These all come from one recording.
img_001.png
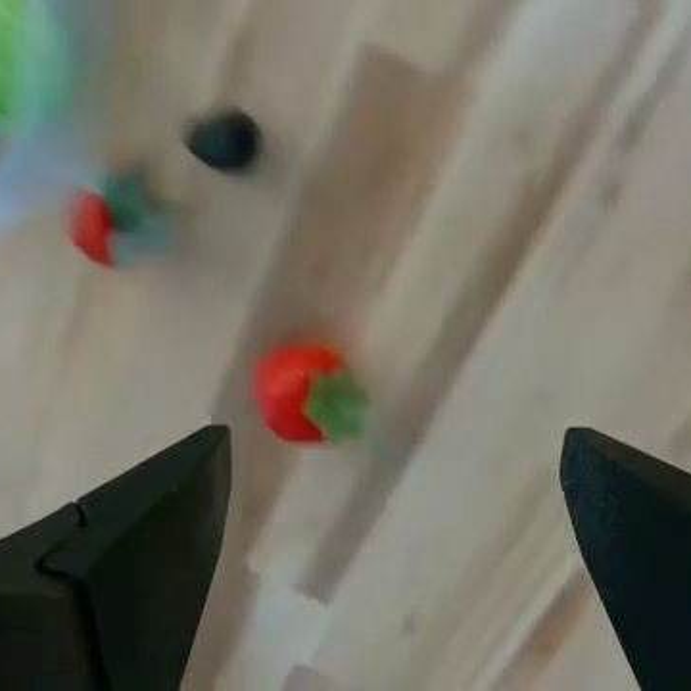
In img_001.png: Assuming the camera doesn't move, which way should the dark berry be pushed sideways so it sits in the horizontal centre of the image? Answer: Right.
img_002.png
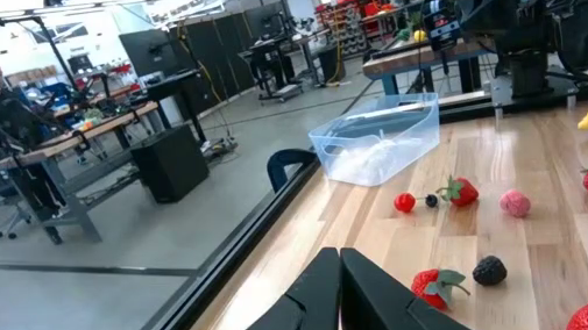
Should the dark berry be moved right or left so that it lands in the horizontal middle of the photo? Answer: Left.
